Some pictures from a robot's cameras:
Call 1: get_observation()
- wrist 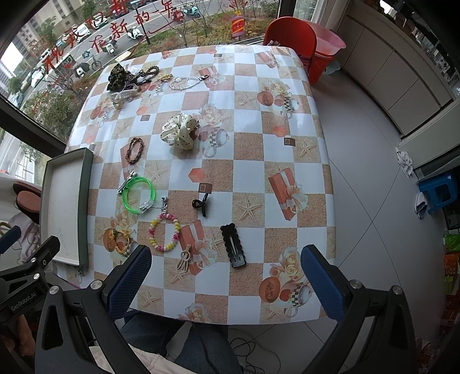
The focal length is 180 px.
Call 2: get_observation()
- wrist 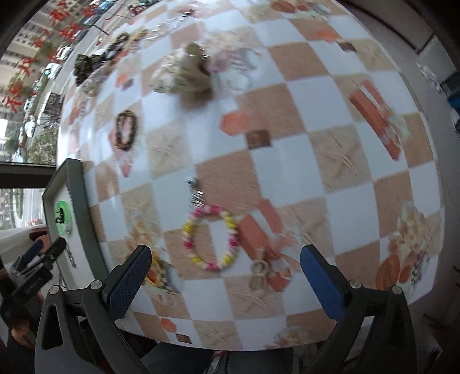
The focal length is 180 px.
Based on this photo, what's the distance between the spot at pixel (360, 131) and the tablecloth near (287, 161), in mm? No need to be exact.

97 mm

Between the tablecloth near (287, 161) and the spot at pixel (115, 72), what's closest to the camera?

The tablecloth near (287, 161)

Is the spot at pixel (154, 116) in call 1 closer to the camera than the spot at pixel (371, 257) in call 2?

No

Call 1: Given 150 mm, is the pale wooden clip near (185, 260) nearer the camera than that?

No

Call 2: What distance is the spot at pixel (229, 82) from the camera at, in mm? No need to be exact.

182 mm

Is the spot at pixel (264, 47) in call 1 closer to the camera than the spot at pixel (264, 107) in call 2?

No

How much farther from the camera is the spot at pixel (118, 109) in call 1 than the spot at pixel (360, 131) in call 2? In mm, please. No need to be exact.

254 mm

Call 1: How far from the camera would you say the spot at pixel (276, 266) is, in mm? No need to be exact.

306 mm

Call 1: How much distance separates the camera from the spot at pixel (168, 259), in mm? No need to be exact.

317 mm

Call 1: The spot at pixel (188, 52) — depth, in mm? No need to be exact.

444 mm

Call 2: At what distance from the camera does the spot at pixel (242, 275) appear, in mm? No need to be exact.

184 mm

